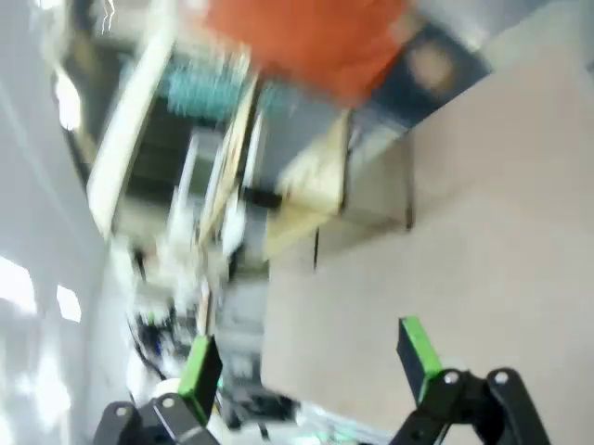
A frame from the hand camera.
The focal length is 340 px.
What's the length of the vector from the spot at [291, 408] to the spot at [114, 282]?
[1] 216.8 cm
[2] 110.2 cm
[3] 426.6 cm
[3]
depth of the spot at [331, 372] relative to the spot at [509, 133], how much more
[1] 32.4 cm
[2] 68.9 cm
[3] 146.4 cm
[1]
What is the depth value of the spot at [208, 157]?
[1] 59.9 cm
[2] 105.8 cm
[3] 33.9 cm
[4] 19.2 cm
[1]
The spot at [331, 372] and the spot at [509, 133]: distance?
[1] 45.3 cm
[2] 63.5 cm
[2]
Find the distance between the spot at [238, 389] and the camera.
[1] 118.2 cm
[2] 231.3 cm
[2]
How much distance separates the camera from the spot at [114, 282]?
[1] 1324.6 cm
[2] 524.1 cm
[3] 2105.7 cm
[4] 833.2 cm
[2]
